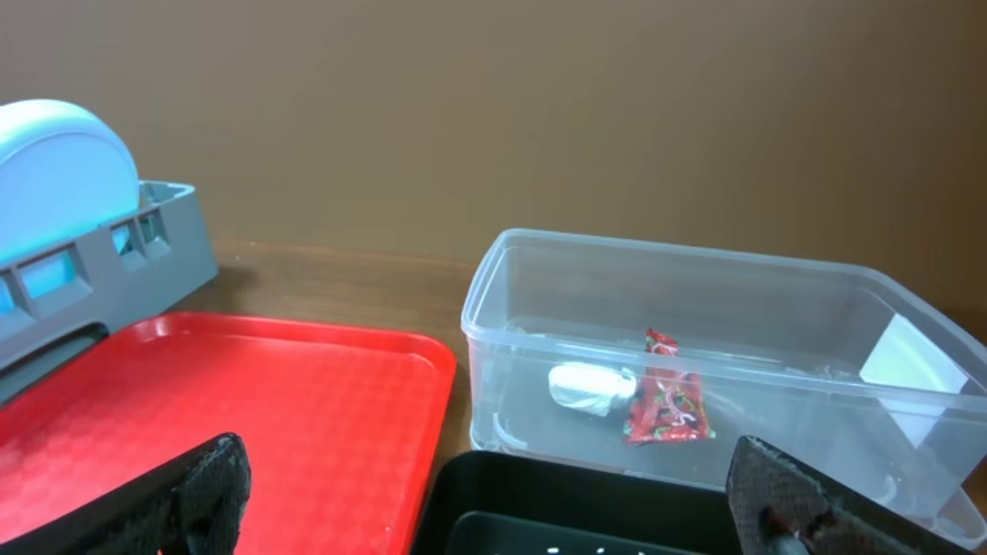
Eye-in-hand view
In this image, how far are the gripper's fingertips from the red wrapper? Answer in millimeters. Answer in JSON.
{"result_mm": 234}
